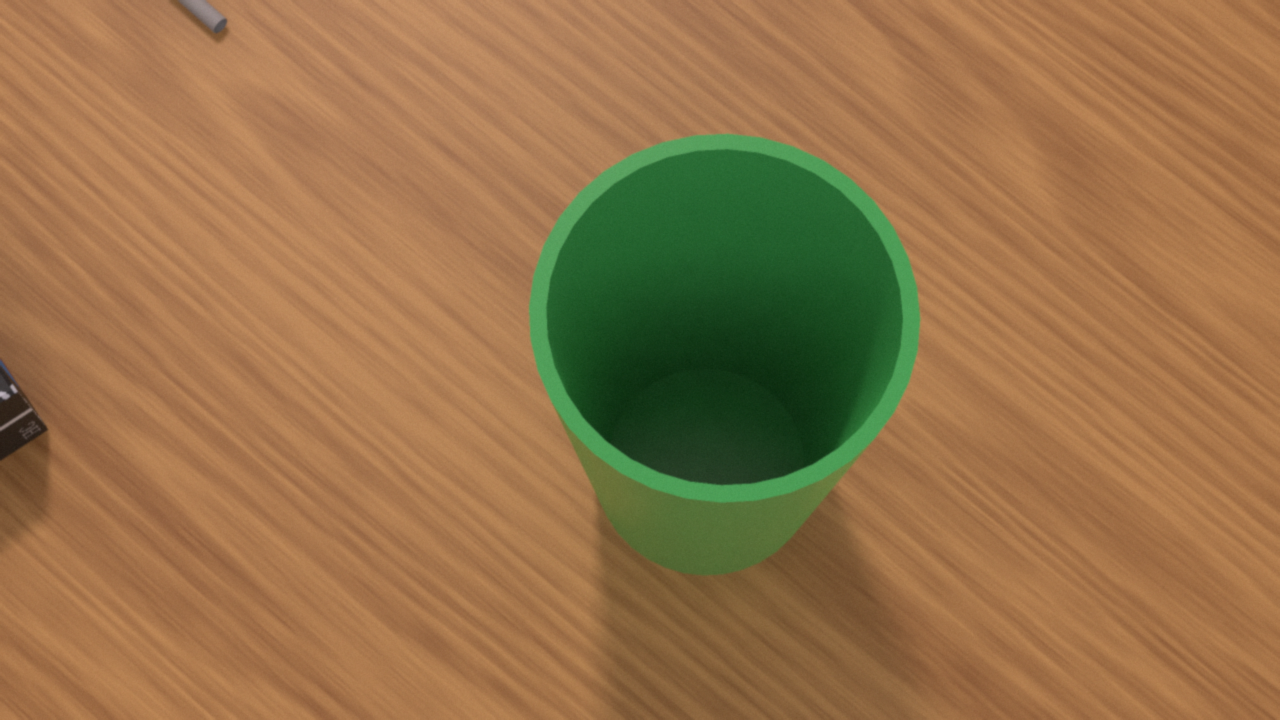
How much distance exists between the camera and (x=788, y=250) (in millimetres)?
433

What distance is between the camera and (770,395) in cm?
49.0

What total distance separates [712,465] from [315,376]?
0.09 m

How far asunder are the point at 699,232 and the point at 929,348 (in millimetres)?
85

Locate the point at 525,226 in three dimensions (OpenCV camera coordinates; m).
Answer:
(-0.025, -0.030, 0.506)

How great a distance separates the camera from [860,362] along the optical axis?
16.92 inches

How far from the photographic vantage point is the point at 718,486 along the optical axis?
386 mm

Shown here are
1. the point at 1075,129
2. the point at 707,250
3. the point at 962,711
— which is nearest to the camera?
the point at 707,250

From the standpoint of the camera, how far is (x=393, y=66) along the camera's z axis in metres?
0.52

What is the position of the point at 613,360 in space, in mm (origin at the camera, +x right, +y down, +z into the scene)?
(-5, 0, 463)

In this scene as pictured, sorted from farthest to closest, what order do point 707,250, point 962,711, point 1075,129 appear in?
1. point 1075,129
2. point 962,711
3. point 707,250

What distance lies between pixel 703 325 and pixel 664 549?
4.9 cm

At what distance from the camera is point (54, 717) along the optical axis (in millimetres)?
471

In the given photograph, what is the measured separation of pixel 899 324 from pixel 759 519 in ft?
0.14

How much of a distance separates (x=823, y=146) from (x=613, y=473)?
14.4 centimetres

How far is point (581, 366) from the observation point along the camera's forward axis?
0.44m

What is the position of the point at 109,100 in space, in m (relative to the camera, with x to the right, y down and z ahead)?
(-0.120, -0.058, 0.515)

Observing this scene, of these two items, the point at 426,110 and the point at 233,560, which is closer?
the point at 233,560

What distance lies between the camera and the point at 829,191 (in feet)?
1.33

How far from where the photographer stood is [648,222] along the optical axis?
42.4cm

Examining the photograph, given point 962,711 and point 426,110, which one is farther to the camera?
point 426,110

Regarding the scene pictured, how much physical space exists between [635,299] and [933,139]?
0.327 ft
